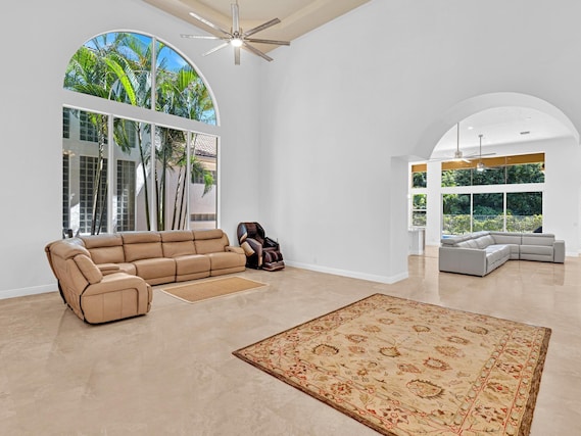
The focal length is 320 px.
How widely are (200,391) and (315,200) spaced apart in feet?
17.0

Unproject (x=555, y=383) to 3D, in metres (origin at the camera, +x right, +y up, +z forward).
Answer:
(2.09, -1.30, 2.53)

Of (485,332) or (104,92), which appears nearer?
(485,332)

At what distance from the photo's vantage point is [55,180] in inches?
201

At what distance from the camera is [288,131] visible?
300 inches

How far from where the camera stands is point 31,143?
4.86m

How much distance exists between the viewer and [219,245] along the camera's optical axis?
6.96m

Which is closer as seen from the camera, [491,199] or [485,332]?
[485,332]

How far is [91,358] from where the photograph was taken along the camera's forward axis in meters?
2.82

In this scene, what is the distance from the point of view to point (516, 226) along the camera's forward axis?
11442 millimetres

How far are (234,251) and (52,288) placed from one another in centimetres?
320

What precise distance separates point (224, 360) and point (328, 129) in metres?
5.26

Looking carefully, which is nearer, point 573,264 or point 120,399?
point 120,399

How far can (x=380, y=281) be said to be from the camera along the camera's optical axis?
19.6 ft

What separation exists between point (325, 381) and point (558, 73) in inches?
196

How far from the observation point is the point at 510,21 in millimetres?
4654

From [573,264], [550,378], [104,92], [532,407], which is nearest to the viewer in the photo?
[532,407]

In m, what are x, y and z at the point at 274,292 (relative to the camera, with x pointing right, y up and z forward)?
(-0.27, -1.22, 5.18)

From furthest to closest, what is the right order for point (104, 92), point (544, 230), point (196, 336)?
point (544, 230), point (104, 92), point (196, 336)

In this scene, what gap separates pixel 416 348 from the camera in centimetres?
313

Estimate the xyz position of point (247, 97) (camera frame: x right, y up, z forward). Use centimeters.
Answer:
(-110, 307, 808)

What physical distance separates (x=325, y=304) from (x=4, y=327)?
387 cm

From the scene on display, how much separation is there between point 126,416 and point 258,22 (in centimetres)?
757
